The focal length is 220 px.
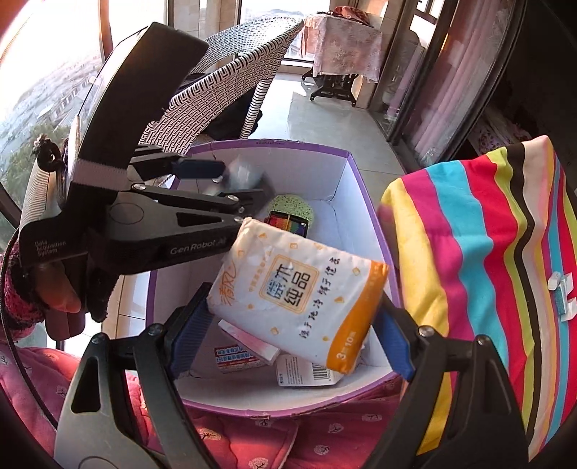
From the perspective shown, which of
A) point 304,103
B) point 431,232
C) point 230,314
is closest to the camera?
point 230,314

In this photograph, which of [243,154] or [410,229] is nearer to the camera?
[410,229]

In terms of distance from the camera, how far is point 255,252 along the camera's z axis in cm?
9.6

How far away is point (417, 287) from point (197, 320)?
0.567ft

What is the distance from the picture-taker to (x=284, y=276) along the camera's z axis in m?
0.090

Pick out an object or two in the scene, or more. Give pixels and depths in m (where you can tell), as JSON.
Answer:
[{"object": "striped cloth", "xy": [486, 252]}, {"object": "box", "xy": [345, 155], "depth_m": 0.308}]

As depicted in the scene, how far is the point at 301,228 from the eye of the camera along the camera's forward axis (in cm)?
29.4

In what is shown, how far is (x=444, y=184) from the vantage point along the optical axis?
22.0 cm

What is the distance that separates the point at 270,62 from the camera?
329mm

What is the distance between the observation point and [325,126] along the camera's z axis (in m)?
1.470

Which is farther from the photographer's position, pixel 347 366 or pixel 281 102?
pixel 281 102

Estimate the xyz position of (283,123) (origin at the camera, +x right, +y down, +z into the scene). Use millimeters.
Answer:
(-49, -746, 1422)

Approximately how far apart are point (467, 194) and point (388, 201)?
11.0cm

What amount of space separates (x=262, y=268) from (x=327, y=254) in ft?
0.093

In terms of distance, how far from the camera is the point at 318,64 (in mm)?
1138

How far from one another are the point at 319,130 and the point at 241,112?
108.7 centimetres

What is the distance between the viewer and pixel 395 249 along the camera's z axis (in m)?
0.220

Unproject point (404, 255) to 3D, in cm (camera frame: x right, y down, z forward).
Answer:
(11.0, 2.5, 19.2)
